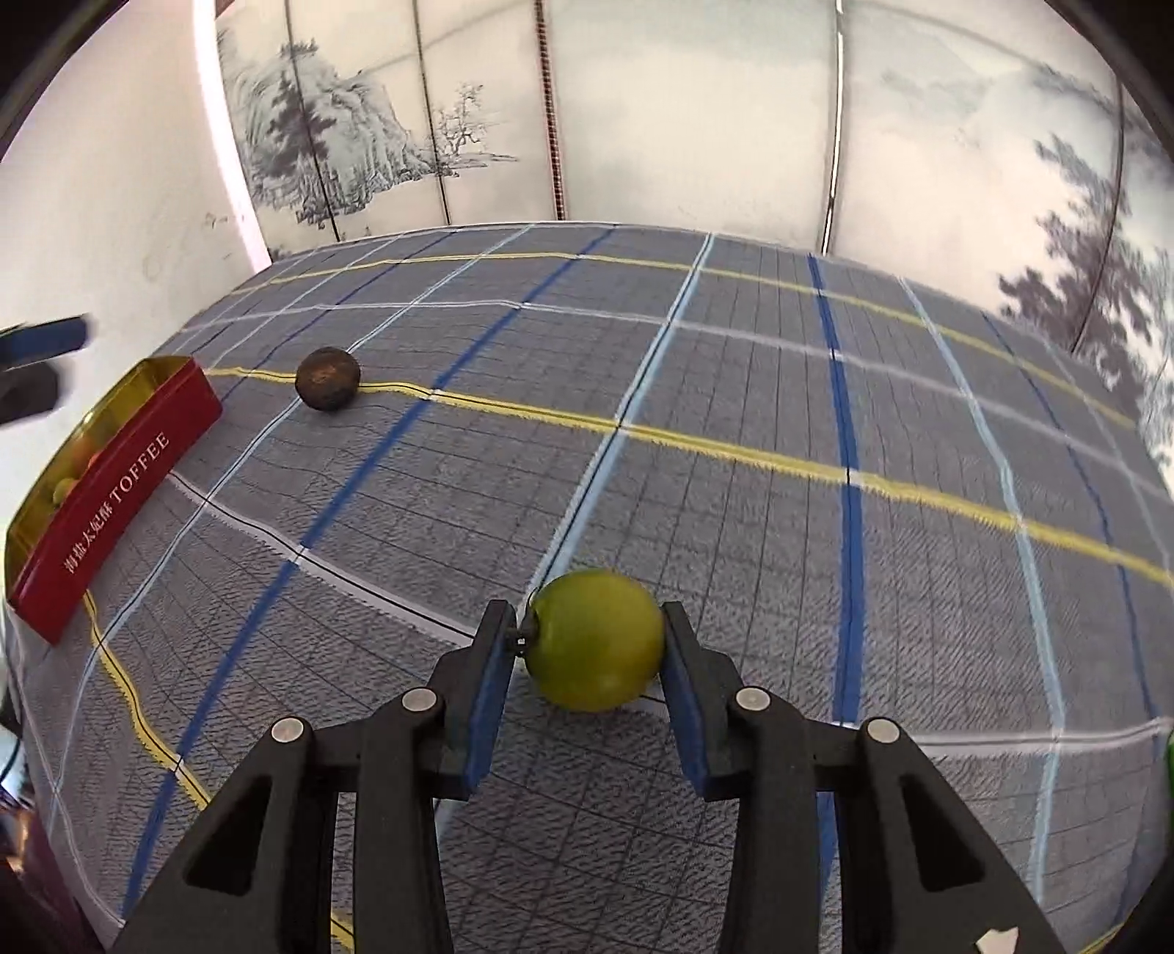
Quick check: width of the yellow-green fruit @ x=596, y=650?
Around 2.9 cm.

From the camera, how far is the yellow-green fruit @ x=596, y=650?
Around 9.4 cm.

